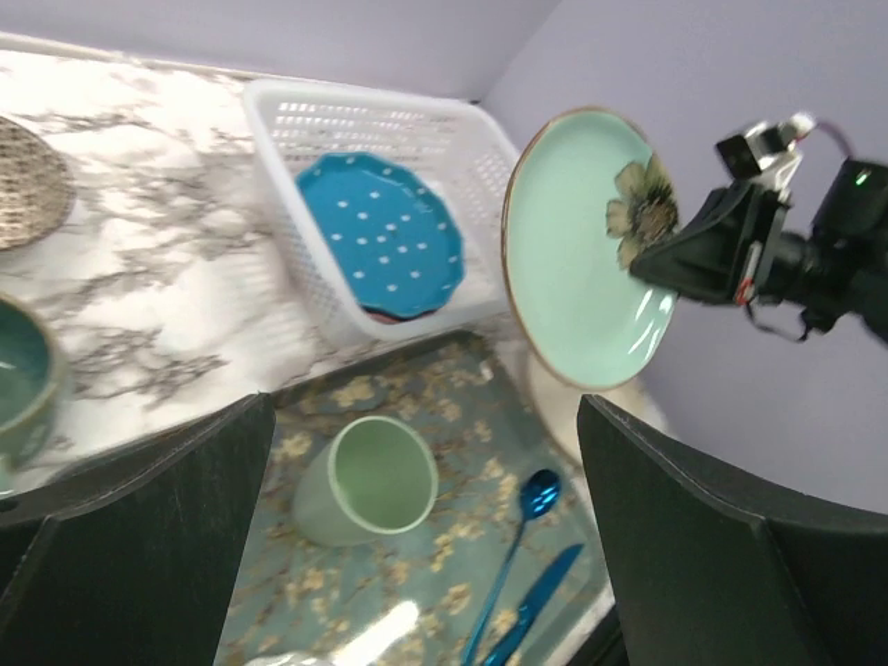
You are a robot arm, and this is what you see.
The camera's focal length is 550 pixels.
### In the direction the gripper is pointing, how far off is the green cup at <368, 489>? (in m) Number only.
0.097

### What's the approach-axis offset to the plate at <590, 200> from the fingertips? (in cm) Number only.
25.8

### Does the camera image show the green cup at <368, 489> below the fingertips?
Yes.

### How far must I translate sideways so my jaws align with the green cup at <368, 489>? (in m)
0.054 to the left

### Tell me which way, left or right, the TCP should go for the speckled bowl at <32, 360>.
left

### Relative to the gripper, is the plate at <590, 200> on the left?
No.

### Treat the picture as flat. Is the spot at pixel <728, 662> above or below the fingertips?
Below.

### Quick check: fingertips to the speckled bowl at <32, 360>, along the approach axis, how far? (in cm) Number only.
11.6

